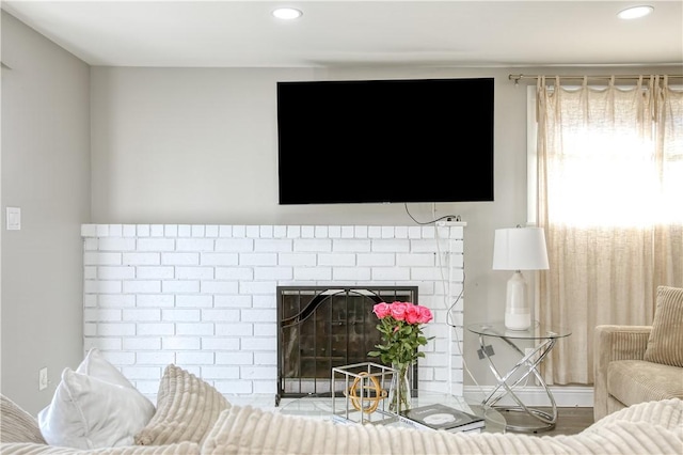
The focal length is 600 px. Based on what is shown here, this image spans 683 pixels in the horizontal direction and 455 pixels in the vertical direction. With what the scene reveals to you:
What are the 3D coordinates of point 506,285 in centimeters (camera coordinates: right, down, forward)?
(112, 40, 406)

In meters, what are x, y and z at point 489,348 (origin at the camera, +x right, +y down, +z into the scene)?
(1.00, 0.82, 4.04)

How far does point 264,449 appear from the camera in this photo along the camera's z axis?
0.79 metres

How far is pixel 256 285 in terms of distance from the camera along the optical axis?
13.1 ft

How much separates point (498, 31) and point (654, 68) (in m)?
1.44

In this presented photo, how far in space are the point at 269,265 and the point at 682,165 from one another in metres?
2.85

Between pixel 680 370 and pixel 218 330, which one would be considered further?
pixel 218 330

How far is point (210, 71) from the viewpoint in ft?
13.4

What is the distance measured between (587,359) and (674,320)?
1017 millimetres

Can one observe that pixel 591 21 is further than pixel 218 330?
No

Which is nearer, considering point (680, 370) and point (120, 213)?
point (680, 370)

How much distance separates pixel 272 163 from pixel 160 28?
1.16m

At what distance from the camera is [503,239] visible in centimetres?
358

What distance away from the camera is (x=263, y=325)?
4004 mm

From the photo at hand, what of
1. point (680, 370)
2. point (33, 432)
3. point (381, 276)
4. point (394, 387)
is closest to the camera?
point (33, 432)

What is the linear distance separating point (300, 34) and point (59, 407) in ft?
8.89

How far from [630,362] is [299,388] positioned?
1.99 metres

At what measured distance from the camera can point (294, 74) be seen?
13.4ft

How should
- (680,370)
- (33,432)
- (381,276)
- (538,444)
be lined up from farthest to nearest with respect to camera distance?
(381,276), (680,370), (33,432), (538,444)

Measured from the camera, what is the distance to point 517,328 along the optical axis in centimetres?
355

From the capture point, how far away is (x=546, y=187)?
4008 mm

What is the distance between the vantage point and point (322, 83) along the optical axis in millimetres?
3777

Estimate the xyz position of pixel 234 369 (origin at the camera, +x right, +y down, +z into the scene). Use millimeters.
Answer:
(-719, 947, 3994)
